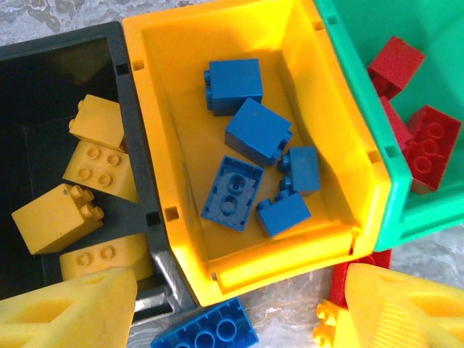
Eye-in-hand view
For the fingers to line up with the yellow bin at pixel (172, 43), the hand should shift 4 centimetres left.
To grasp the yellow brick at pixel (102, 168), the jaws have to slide left.
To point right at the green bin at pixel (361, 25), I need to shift 10 centimetres right and 8 centimetres up.
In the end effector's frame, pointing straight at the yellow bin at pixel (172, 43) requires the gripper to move up.
